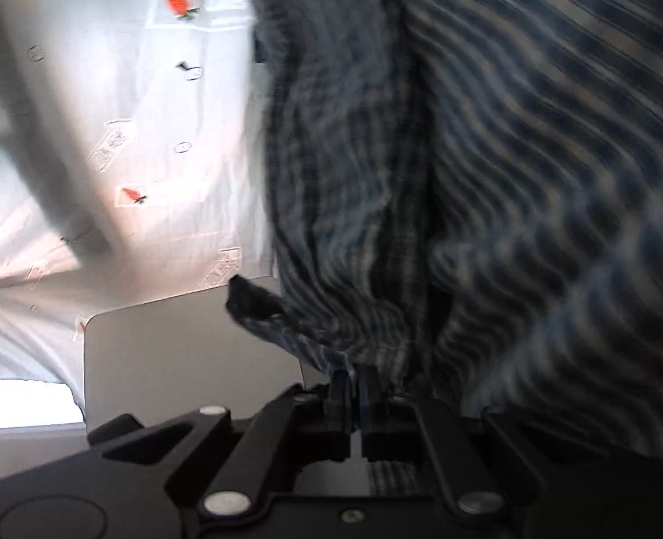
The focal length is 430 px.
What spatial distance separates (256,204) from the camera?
103.1 cm

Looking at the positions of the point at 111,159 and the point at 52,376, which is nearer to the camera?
the point at 111,159

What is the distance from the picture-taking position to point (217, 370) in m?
0.98

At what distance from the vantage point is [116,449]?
0.231 feet

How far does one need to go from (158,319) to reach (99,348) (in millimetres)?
188

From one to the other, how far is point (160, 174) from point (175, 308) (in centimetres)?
36.8

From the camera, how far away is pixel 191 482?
67 millimetres

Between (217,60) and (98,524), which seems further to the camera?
(217,60)

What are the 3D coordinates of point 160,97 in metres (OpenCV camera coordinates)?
(-0.302, -0.300, 0.682)

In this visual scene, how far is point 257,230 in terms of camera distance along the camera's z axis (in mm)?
1095

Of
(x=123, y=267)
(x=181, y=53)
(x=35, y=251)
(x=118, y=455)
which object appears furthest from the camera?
(x=123, y=267)

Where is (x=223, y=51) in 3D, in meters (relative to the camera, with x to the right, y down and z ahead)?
(-0.181, -0.356, 0.638)

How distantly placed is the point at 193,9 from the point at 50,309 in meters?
0.91

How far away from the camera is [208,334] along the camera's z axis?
3.366 ft

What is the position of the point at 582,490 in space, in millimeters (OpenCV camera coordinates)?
(38, 34, 52)

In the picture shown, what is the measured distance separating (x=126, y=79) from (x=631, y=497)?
777 mm

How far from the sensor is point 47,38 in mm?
492

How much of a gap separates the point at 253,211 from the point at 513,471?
3.336 feet

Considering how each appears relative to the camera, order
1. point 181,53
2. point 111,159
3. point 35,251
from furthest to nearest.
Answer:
1. point 35,251
2. point 111,159
3. point 181,53

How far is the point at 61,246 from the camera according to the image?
96.0cm

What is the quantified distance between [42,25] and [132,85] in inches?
7.93

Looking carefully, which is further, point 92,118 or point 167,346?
point 167,346

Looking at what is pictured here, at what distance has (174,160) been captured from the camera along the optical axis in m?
0.84
